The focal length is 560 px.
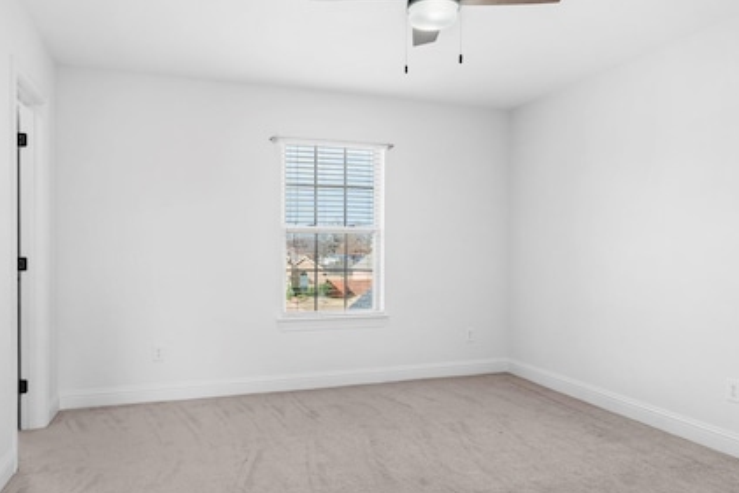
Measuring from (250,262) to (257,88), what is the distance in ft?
4.81

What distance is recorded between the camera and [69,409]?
4.12 metres

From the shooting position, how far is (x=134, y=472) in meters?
2.97

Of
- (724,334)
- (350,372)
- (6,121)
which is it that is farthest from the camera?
(350,372)

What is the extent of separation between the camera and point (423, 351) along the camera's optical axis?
5317mm

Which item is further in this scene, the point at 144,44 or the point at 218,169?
the point at 218,169

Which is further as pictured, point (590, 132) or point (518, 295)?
point (518, 295)

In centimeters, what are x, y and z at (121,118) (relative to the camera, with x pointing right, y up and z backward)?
(-194, 100, -433)

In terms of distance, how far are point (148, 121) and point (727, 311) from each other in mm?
4250

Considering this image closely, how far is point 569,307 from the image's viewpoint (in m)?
4.84

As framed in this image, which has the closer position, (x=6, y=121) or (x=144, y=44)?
(x=6, y=121)

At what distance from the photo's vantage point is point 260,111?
476 centimetres

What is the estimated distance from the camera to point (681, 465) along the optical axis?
3244 mm

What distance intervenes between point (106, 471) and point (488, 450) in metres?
2.21

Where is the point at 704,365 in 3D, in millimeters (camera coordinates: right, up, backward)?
(2105, -755, -3638)

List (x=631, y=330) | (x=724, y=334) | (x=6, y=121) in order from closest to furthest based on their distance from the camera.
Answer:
1. (x=6, y=121)
2. (x=724, y=334)
3. (x=631, y=330)

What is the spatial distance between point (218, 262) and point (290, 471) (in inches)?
81.8

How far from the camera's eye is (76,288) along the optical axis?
165 inches

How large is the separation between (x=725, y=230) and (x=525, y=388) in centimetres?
213

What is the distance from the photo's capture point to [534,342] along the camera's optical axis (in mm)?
5271

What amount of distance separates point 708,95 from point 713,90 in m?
0.04

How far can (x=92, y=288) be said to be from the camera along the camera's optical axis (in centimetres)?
424

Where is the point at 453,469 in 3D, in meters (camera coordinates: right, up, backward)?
(0.46, -1.24, -3.12)
